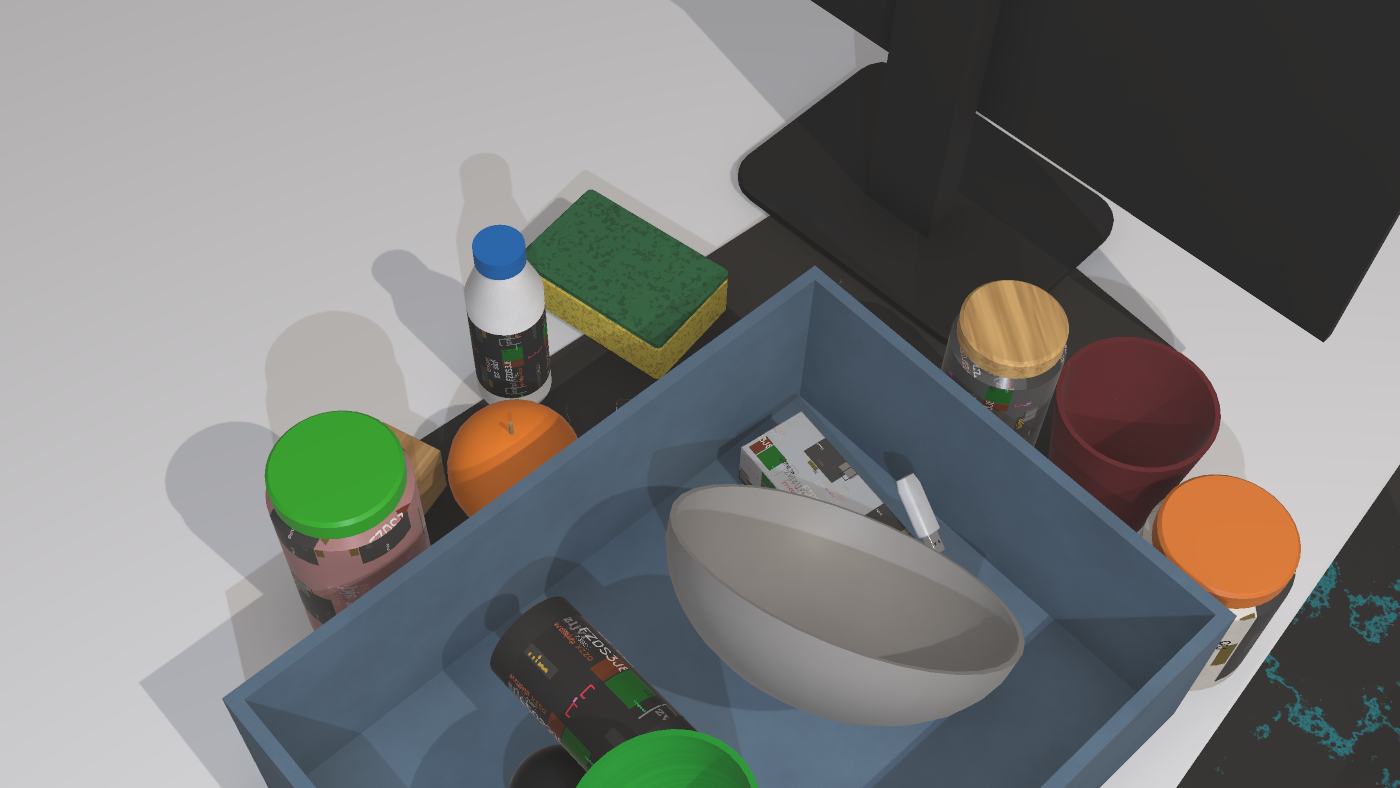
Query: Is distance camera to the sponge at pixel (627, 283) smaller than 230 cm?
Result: Yes
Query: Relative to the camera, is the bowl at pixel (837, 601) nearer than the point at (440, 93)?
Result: Yes
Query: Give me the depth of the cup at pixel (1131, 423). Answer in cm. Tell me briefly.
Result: 99.1 cm or so.
